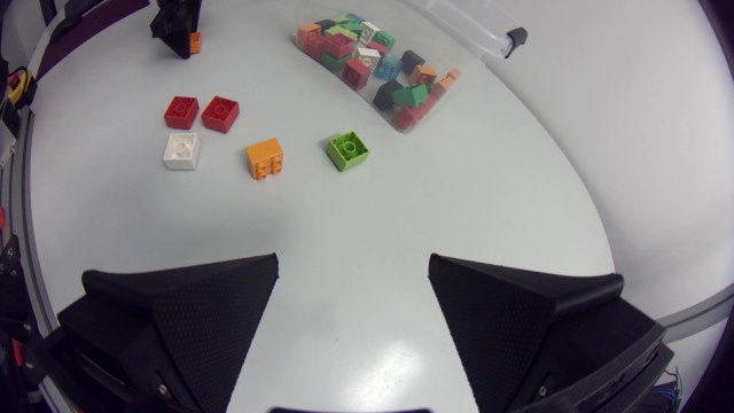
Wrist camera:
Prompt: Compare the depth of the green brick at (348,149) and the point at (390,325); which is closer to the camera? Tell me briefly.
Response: Looks like the point at (390,325).

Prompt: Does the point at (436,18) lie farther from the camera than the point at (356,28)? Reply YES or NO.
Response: NO

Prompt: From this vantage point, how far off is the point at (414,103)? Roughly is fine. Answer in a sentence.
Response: It's about 28 cm away.

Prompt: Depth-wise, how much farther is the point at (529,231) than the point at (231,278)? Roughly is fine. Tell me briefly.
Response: About 25 cm further away.

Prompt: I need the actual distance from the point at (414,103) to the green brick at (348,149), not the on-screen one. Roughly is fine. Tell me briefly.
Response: Just about 9 cm.

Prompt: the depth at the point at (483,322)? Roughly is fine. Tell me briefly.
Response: Approximately 7 cm.

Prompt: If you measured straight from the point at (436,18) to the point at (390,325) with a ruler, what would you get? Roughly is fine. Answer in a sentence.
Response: I'd say 28 cm.

